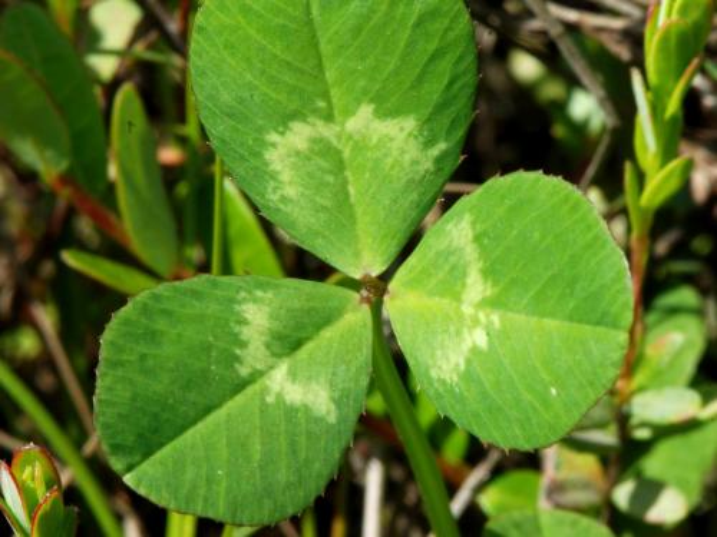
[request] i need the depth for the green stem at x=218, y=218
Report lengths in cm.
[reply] 11.3 centimetres
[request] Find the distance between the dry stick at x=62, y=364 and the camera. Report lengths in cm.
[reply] 13.6 centimetres
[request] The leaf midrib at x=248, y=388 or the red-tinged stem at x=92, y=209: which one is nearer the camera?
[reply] The leaf midrib
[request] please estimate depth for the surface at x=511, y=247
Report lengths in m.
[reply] 0.094 metres
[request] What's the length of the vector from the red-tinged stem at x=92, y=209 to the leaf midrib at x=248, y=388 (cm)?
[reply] 3.4 centimetres
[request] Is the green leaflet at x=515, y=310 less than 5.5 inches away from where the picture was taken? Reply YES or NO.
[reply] YES
